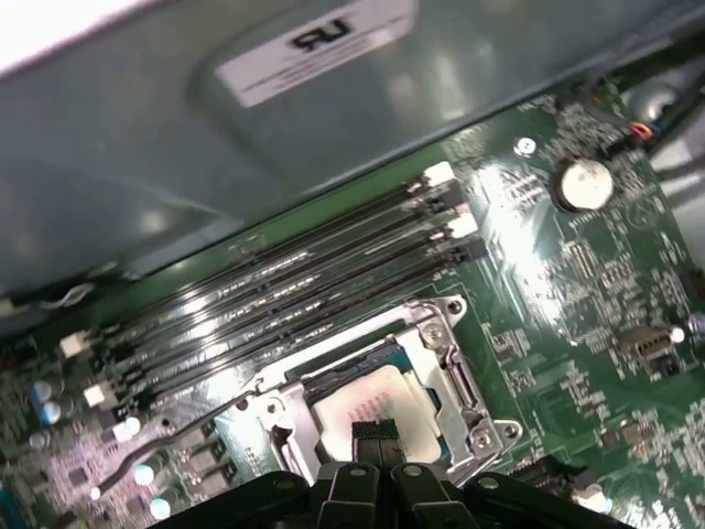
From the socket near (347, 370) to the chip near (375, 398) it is 0.6 in.
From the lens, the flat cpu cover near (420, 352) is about 6.7 in away.
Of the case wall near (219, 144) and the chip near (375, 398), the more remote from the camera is the chip.
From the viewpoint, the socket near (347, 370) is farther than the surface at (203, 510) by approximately 3.3 in.
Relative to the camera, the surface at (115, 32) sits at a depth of 1.8 in.
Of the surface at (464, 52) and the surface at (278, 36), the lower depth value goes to the surface at (278, 36).
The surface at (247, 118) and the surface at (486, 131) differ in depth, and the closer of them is the surface at (247, 118).
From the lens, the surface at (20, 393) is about 7.0 in away.
